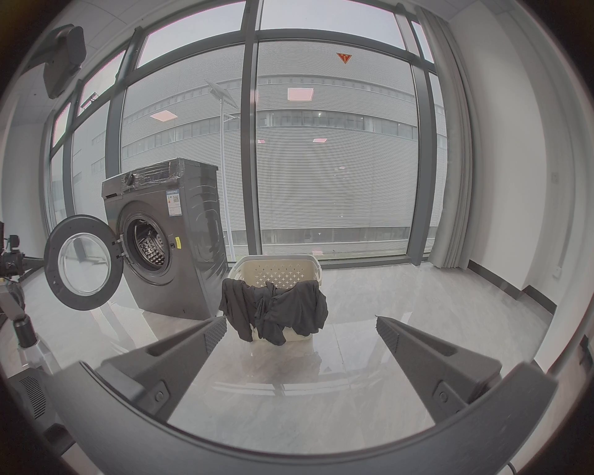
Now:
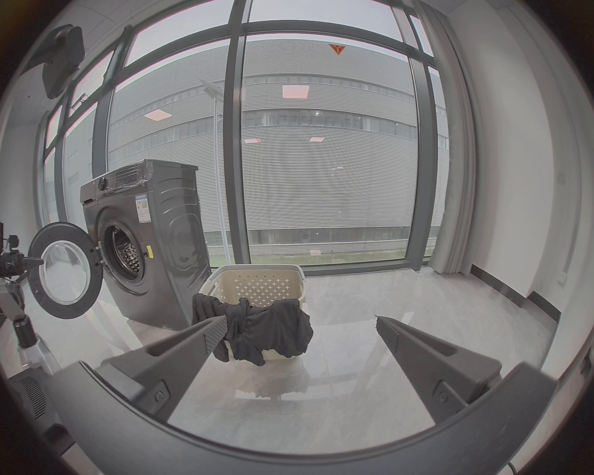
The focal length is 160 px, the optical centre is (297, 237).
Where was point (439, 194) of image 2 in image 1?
[437, 194]
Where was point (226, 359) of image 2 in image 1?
[250, 339]
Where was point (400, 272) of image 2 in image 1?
[402, 267]
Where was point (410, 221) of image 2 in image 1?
[411, 221]
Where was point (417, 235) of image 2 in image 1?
[417, 233]
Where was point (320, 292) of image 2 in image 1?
[328, 283]
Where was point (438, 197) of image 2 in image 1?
[437, 196]
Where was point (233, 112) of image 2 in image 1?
[249, 112]
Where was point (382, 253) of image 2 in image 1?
[385, 248]
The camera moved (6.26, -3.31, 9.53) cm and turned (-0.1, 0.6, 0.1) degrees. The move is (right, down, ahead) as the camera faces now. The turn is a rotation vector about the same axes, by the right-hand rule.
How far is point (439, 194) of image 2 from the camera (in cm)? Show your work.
In image 1: (437, 194)
Lens distortion: too large to triangulate
Depth by eye: about 111.9 cm
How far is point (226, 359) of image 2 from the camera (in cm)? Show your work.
In image 1: (250, 339)
Lens distortion: too large to triangulate
Depth by eye: about 45.3 cm
